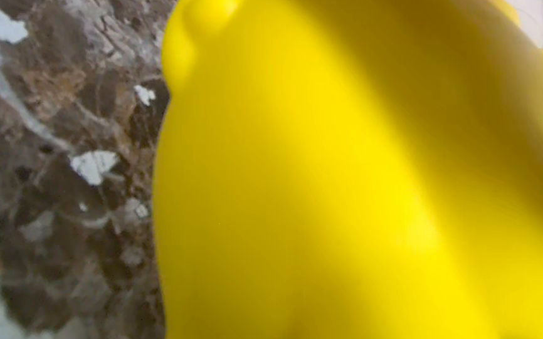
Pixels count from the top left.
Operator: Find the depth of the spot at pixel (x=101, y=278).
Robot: That's 0.117 meters.
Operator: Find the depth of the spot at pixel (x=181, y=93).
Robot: That's 0.084 meters.
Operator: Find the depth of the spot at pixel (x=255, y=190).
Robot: That's 0.069 meters.
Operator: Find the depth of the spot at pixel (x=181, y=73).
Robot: That's 0.085 meters.
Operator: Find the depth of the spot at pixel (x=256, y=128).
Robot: That's 0.068 meters.
